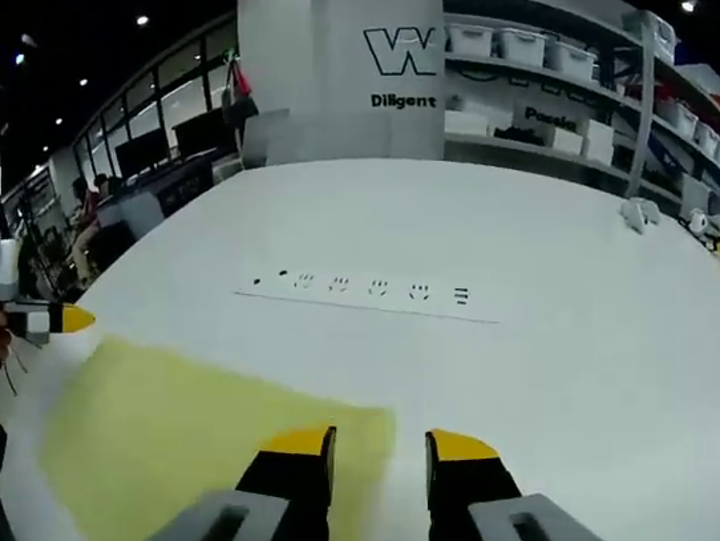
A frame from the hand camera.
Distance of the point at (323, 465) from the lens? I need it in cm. Somewhere near 7.2 centimetres.
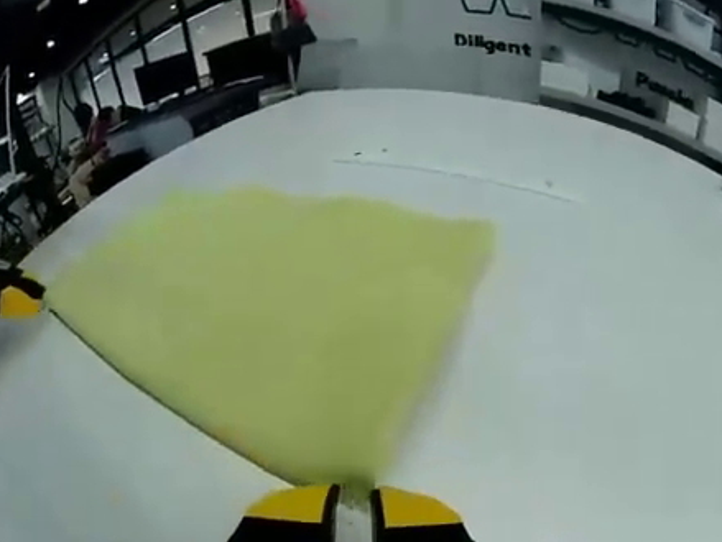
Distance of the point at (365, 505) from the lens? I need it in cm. Somewhere near 11.0 centimetres.
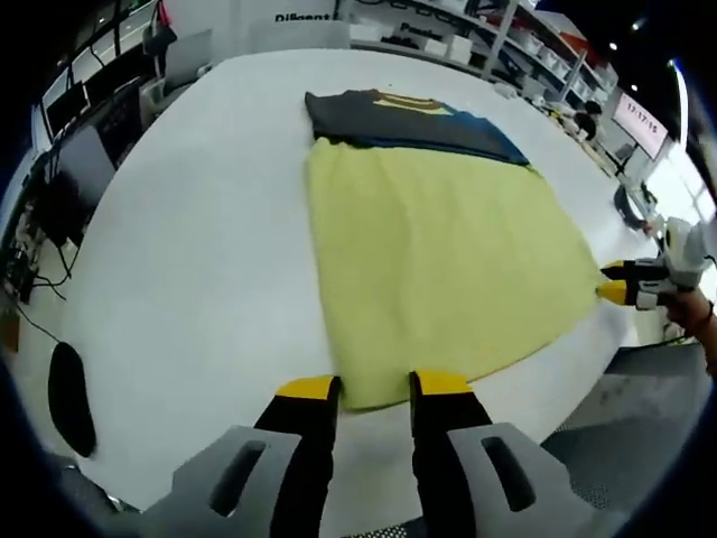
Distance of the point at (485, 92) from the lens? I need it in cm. Somewhere near 59.9 centimetres.
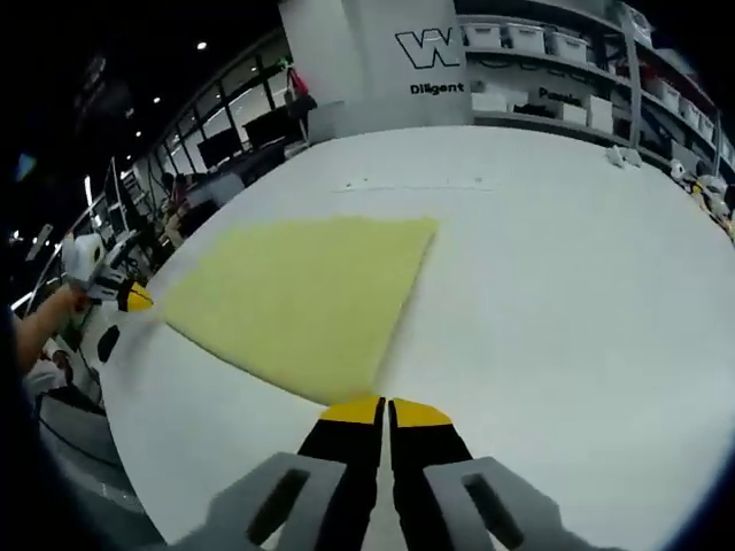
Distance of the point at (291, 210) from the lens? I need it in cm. Somewhere near 40.0 centimetres.
